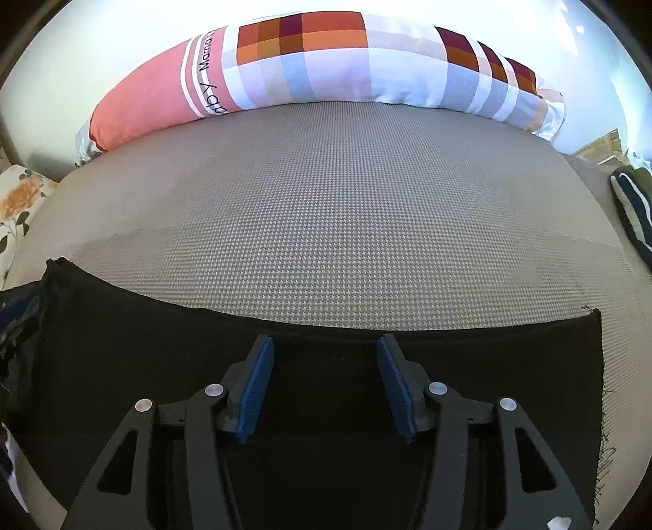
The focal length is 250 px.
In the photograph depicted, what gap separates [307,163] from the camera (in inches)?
8.60

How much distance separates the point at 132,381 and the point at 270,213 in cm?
15.9

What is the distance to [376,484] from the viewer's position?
0.278ft

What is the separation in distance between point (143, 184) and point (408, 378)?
334mm

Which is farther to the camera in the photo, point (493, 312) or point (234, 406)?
point (493, 312)

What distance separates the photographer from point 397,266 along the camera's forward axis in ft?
0.52

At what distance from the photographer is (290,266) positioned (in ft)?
0.53

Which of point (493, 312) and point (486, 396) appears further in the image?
point (493, 312)

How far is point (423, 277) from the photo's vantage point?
0.15 m

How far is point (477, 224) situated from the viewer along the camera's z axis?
17.4 centimetres

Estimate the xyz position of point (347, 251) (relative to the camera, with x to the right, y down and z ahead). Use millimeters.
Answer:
(15, -17, 166)

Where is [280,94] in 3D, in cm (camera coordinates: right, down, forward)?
(-6.0, -25.2, 27.8)

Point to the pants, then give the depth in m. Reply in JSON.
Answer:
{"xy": [122, 318], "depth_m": 0.138}

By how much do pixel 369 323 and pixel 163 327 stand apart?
0.13 meters

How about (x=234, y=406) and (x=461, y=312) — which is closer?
(x=234, y=406)

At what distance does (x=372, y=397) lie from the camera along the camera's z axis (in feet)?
0.37

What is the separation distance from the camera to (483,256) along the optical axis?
0.518ft

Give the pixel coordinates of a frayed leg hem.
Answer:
(599, 367)

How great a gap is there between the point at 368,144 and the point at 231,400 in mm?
252
